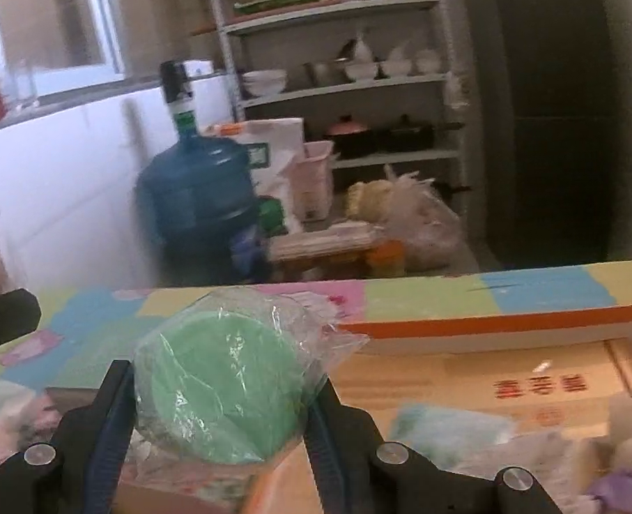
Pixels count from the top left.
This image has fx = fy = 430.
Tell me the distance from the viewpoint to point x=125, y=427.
About 8.7 cm
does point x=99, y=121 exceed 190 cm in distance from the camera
No
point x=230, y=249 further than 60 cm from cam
Yes
